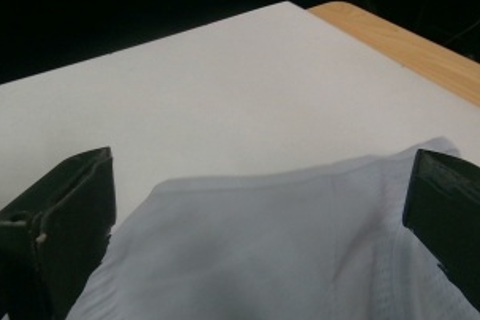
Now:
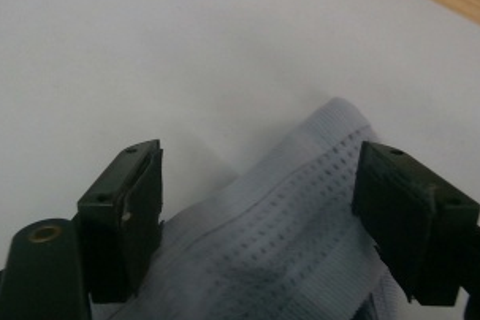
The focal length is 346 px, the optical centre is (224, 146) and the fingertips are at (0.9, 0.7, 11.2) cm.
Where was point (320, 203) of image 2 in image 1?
[432, 169]
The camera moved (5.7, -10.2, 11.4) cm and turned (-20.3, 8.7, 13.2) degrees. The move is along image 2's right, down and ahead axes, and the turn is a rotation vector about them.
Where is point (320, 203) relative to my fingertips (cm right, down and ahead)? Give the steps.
In image 1: (432, 169)
Lens distortion: small
With the camera's turn undone = (432, 169) rotated by (20.3, -8.7, -13.2) degrees = (362, 5)
Shift in y = 5 - 203 = -198 px
Pixels from centre = 5 - 146 = -141 px
Depth = (focal length * move down - pixels from centre * move ahead) / shift = (346 * (-10.2) - (-141) * 11.4) / (-198) = (-3529.2 - (-1607.4)) / (-198) = -1921.8 / (-198) = 9.7 cm
Right of the camera = (x - centre x) * depth / focal length = (320 - 224) * 9.7 / 346 = 2.7 cm
Down from the camera = (y - centre y) * depth / focal length = (203 - 146) * 9.7 / 346 = 1.6 cm
From the fingertips = (right, down, depth) - fingertips = (2.7, 1.6, 9.7) - (0.9, 0.7, 11.2) = (1.8, 0.9, -1.5) cm
Would closing now pinch that exact spot? yes
